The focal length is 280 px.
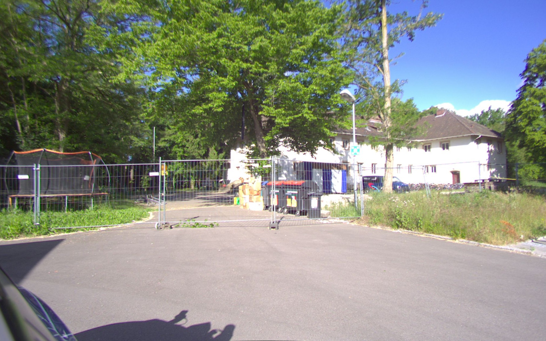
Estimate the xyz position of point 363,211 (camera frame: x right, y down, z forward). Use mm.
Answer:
(3548, 1552, 10679)

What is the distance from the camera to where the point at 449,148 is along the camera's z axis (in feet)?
135

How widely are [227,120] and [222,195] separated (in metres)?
16.2

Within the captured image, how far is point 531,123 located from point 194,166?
46516mm

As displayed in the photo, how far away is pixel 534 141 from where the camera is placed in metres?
33.9

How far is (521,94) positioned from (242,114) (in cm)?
4039

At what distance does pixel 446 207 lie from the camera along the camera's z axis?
8.86 m

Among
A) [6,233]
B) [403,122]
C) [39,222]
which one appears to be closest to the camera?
[6,233]

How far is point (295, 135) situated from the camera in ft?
50.9

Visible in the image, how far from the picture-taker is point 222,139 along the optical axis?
18.0 metres

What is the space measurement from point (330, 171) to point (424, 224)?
14.6 meters

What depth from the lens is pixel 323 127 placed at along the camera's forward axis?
13.7 meters

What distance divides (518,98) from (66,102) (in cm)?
5089

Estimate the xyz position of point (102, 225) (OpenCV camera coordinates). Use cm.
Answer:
(-542, 178, 924)

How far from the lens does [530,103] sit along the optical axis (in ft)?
109

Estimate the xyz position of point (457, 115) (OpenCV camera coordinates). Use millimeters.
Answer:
(30400, -8454, 45637)

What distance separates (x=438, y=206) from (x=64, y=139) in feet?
73.5

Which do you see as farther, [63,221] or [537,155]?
[537,155]

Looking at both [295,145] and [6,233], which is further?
[295,145]

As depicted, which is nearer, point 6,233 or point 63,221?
point 6,233

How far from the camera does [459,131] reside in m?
39.9

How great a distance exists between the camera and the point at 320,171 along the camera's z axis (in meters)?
22.0

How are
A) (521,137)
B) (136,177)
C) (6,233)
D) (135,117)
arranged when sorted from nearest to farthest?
(6,233) < (135,117) < (521,137) < (136,177)
